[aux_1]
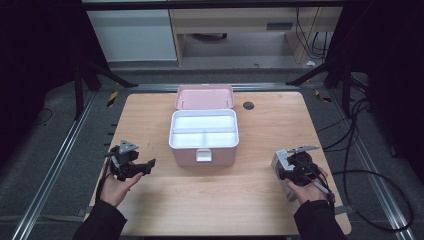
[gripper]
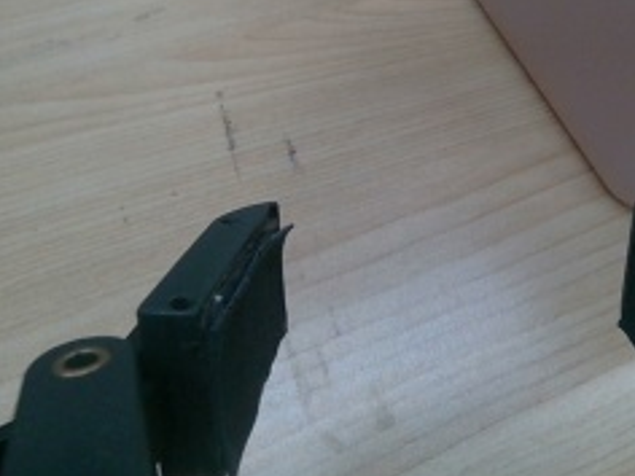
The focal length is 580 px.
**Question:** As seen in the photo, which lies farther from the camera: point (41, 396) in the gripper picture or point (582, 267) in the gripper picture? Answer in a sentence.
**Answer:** It's point (582, 267) in the gripper picture.

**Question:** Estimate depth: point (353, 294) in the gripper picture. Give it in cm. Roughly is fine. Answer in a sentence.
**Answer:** Point (353, 294) in the gripper picture sits about 19cm away.

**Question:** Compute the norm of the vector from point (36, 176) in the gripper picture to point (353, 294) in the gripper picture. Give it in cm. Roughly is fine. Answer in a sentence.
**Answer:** It comes to 13cm.

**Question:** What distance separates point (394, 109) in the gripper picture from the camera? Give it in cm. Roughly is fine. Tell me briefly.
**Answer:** 22cm or so.

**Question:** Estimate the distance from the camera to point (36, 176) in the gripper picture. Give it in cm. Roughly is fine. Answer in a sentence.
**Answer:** The depth is 22cm.

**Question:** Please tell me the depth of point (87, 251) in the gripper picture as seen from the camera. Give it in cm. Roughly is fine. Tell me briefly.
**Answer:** Roughly 21cm from the viewpoint.

